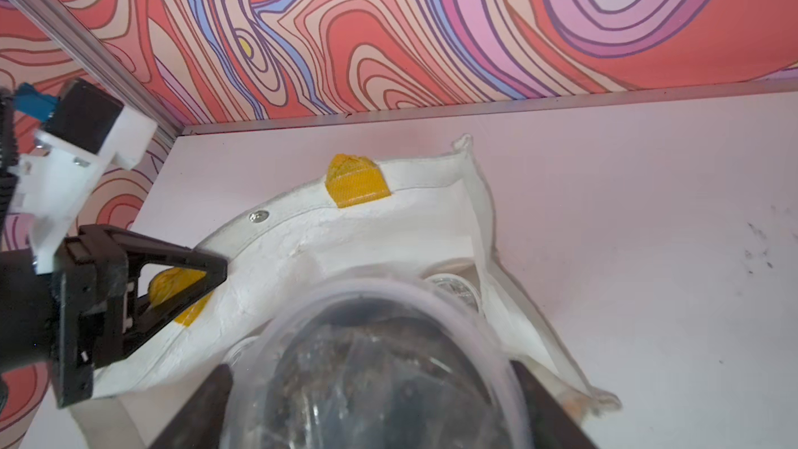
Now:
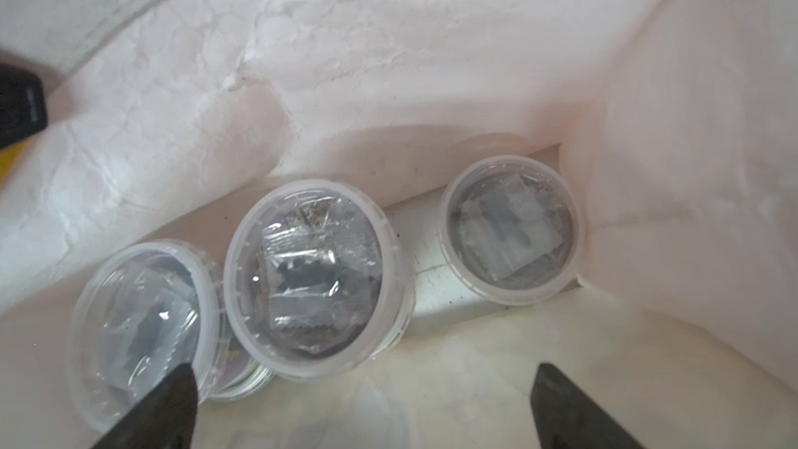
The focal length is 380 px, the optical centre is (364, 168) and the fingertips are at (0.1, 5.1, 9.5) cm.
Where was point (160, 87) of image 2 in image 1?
[264, 259]
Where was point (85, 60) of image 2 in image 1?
[240, 252]
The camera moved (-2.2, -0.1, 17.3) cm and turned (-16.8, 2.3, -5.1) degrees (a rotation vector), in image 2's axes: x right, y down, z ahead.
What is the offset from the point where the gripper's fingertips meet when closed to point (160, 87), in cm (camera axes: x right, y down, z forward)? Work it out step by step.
Same point in image 1: (264, 259)
Lens distortion: small
Corrected for the turn = (264, 259) rotated by (16.8, -2.3, 5.1) degrees = (247, 137)
Disparity in x = 247 − 160 = 87 px
Pixels from centre = 247 − 364 = -117 px
Depth = (focal length × move right − pixels from centre × move ahead) ÷ disparity = (380 × (-2.2) − (-117) × 17.3) ÷ 87 = (-836 − (-2024.1)) ÷ 87 = 1188.1 ÷ 87 = 13.7 cm
Right of the camera ≈ -7.4 cm
Down from the camera ≈ -2.7 cm
Offset = (right, down, depth) − fingertips = (-7.4, -2.7, 13.7) − (0.1, 5.1, 9.5) = (-7.5, -7.8, 4.2) cm
Would closing now pinch that exact spot? no
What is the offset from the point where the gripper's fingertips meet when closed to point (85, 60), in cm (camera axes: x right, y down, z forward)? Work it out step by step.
Same point in image 1: (240, 252)
Lens distortion: small
Corrected for the turn = (240, 252) rotated by (16.8, -2.3, 5.1) degrees = (223, 128)
Disparity in x = 223 − 85 = 138 px
Pixels from centre = 223 − 364 = -141 px
Depth = (focal length × move right − pixels from centre × move ahead) ÷ disparity = (380 × (-2.2) − (-141) × 17.3) ÷ 138 = (-836 − (-2439.3)) ÷ 138 = 1603.3 ÷ 138 = 11.6 cm
Right of the camera ≈ -8.5 cm
Down from the camera ≈ -3.1 cm
Offset = (right, down, depth) − fingertips = (-8.5, -3.1, 11.6) − (0.1, 5.1, 9.5) = (-8.6, -8.2, 2.1) cm
Would closing now pinch that exact spot? no
